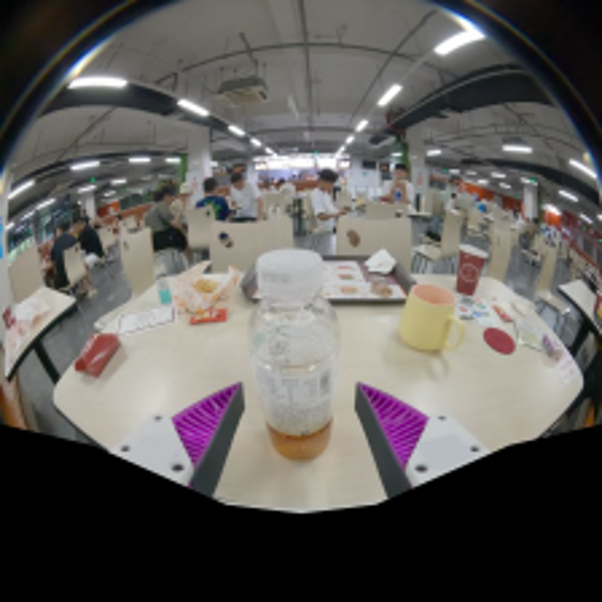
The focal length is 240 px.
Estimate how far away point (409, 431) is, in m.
0.09
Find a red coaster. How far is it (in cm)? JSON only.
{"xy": [495, 339], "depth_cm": 35.2}
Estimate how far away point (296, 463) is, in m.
0.20
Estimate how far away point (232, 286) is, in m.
0.57
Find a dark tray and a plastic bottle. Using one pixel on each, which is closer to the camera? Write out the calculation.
Dark tray: at (399, 278), depth ≈ 59.8 cm
Plastic bottle: at (294, 331), depth ≈ 13.9 cm
Depths: 13.9 < 59.8
Closer to the camera: plastic bottle
